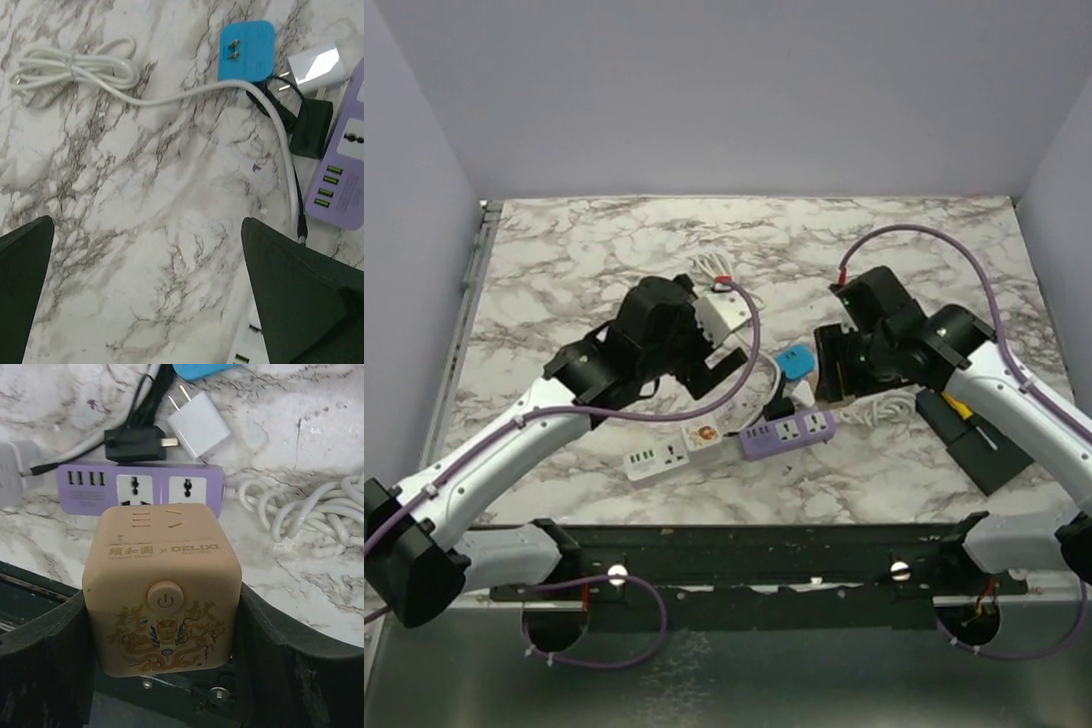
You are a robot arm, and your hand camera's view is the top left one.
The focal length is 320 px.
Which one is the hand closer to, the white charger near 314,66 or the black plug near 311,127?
black plug
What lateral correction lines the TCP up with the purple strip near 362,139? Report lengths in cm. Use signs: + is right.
18.4
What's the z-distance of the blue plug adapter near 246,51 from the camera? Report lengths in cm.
32.7
